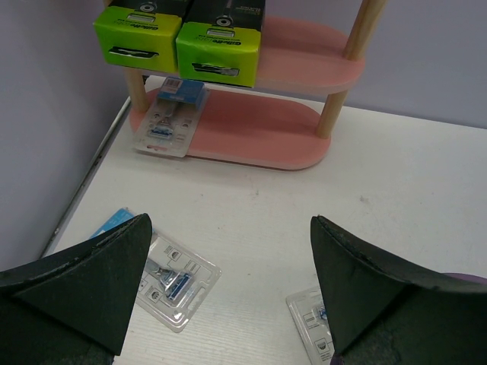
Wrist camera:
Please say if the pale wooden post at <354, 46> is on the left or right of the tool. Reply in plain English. My answer: right.
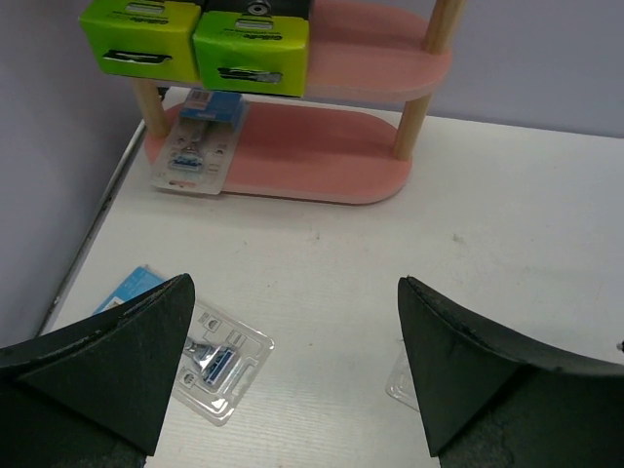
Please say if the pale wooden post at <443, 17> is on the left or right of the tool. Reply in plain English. My answer: right.
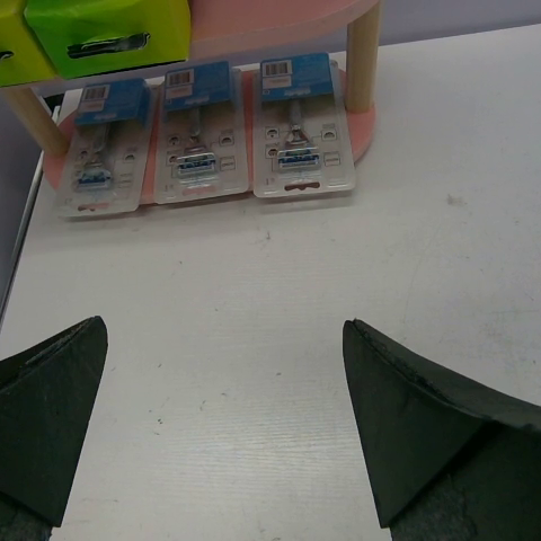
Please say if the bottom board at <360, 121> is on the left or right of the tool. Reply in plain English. My answer: right.
